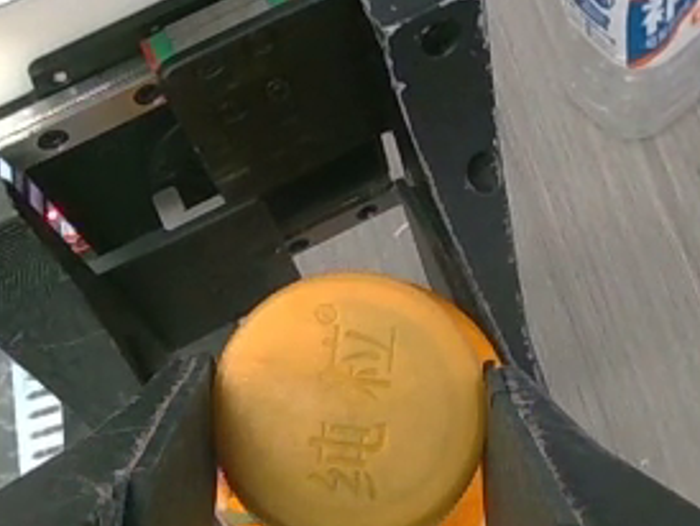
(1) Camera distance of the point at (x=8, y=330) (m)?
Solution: 0.192 m
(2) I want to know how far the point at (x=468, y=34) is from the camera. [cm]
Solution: 18.5 cm
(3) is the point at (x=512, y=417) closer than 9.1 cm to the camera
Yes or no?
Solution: No
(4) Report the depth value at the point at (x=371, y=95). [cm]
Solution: 21.1 cm
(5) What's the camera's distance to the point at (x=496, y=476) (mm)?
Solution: 113 mm
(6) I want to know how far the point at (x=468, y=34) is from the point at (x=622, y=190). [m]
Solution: 0.335 m
